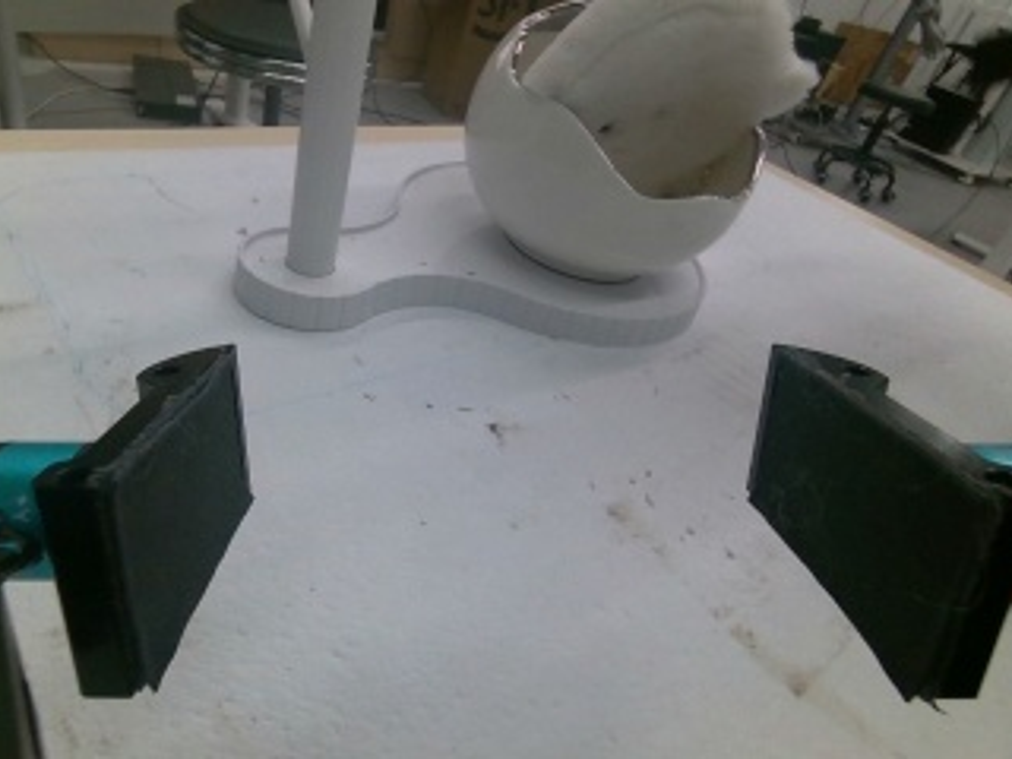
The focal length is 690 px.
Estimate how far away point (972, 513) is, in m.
0.07
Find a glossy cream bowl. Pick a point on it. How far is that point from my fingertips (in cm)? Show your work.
Where the fingertips would meet: pixel (498, 425), depth ≈ 11.4 cm
Glossy cream bowl: pixel (596, 229), depth ≈ 29.1 cm
Forward = object depth - fingertip depth = 29.1 - 11.4 = 17.7 cm
Right of the fingertips ≈ 5.6 cm
Down from the fingertips ≈ -7.1 cm
Total distance = √(forward² + right² + down²) = √(17.7² + 5.6² + (-7.1)²) = 19.9 cm
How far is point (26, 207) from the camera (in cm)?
29.3
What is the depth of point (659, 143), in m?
0.32
